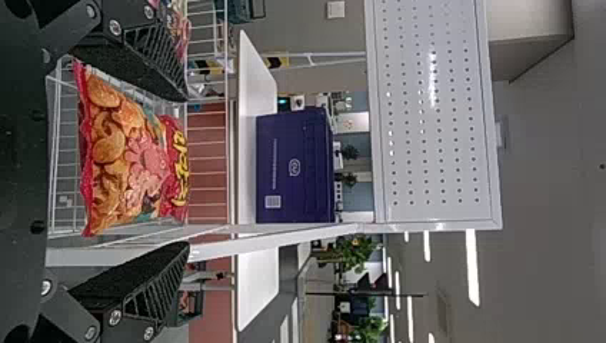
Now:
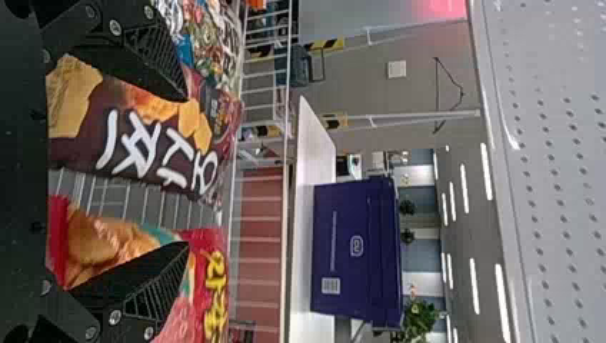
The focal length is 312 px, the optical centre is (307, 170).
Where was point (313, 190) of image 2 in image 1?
[255, 121]
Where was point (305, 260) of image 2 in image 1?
[249, 181]
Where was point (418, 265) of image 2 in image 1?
[359, 205]
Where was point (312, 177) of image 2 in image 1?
[254, 109]
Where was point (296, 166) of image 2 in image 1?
[238, 100]
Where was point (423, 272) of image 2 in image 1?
[363, 211]
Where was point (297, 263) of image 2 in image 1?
[243, 183]
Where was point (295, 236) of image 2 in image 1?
[239, 159]
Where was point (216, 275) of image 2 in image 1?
[180, 143]
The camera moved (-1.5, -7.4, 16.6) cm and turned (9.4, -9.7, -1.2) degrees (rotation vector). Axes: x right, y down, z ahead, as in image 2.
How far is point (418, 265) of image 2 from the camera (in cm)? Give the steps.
Same point in image 1: (359, 205)
Lens distortion: small
Corrected for the turn = (359, 205) rotated by (-9.4, 9.7, 1.2) degrees = (417, 263)
Disparity in y = 263 − 265 = -2 px, too small to triangulate
Estimated depth ≈ 1039.4 cm
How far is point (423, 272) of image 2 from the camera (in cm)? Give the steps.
Same point in image 1: (363, 211)
Lens distortion: small
Corrected for the turn = (363, 211) rotated by (-9.4, 9.7, 1.2) degrees = (422, 270)
Disparity in y = 270 − 272 = -2 px, too small to triangulate
Estimated depth ≈ 1021.4 cm
